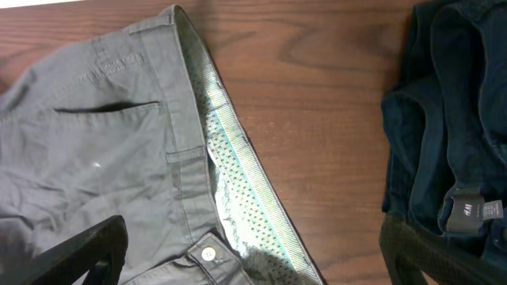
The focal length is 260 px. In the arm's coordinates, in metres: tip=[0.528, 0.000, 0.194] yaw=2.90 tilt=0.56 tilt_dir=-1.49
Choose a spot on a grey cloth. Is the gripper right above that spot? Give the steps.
Grey cloth: pixel (104, 155)
Going straight down, the gripper lands at: (286, 190)
Offset right in the picture ≈ -0.225 m
Offset up in the picture ≈ 0.040 m
Picture right, in the arm's axes = (cos(yaw), sin(yaw)) = (cos(2.90), sin(2.90)) = (-0.971, 0.239)
Picture up, in the arm's axes = (-sin(yaw), cos(yaw)) = (-0.239, -0.971)
Move = offset right * picture right + offset up * picture up = -0.225 * (-0.971, 0.239) + 0.040 * (-0.239, -0.971) = (0.209, -0.093) m
Goal = tip + move = (0.528, 0.000) + (0.209, -0.093) = (0.737, -0.093) m
Distance to move = sqrt(0.209^2 + (-0.093)^2) = 0.229 m
Lined up (within 0.02 m)? 0.229 >= 0.02, so no
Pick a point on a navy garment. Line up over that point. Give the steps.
Navy garment: pixel (444, 105)
Going straight down, the gripper lands at: (286, 190)
Offset right in the picture ≈ 0.135 m
Offset up in the picture ≈ 0.076 m
Picture right, in the arm's axes = (cos(yaw), sin(yaw)) = (cos(2.90), sin(2.90)) = (-0.971, 0.239)
Picture up, in the arm's axes = (-sin(yaw), cos(yaw)) = (-0.239, -0.971)
Move = offset right * picture right + offset up * picture up = 0.135 * (-0.971, 0.239) + 0.076 * (-0.239, -0.971) = (-0.149, -0.042) m
Goal = tip + move = (0.528, 0.000) + (-0.149, -0.042) = (0.379, -0.042) m
Distance to move = sqrt((-0.149)^2 + (-0.042)^2) = 0.155 m
Lined up before moving (within 0.02 m)? 0.155 >= 0.02, so no
